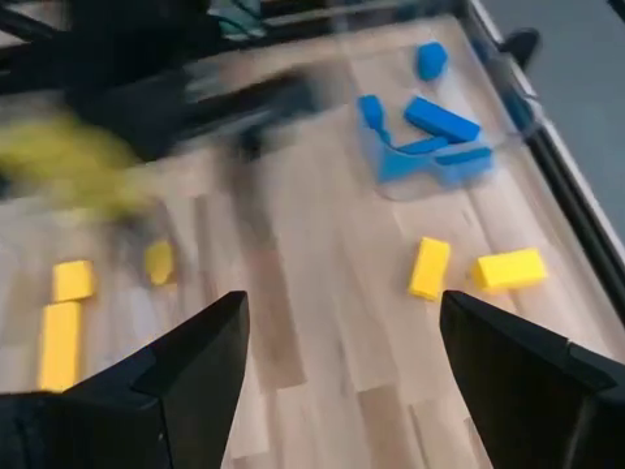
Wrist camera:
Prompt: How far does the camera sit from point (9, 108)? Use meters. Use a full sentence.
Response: Measured from the camera, point (9, 108) is 0.558 m away.

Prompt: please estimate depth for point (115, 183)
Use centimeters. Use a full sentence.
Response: Relative to the camera, point (115, 183) sits at a depth of 23.1 cm.

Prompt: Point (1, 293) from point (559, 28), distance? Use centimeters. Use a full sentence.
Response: The real-world distance between point (1, 293) and point (559, 28) is approximately 216.7 cm.

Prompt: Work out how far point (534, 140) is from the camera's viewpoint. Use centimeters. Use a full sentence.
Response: Point (534, 140) sits 50.6 cm from the camera.

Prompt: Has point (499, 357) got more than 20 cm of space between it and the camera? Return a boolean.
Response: False

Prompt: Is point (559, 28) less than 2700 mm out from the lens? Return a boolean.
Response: True

